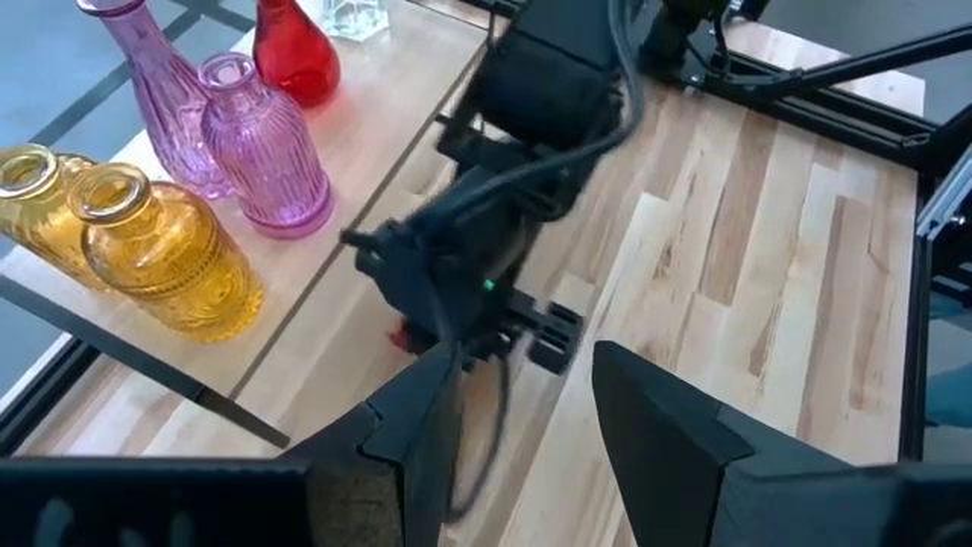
Q: What's the biggest dimension of the yellow vase at (160, 249)? No need to be exact. Use a full sentence.
A: The object referred to as the yellow vase at (160, 249) is roughly 13 centimetres long.
Q: Determine the physical width of the yellow vase at (160, 249). No need to be exact. Use a full sentence.
A: Side to side, the width of the yellow vase at (160, 249) is about 6 centimetres.
Q: Which one's further back, the red vase at (298, 66) or the yellow vase at (160, 249)? Use a full sentence.
A: Depth comparison of the red vase at (298, 66) and the yellow vase at (160, 249): the farther is the red vase.
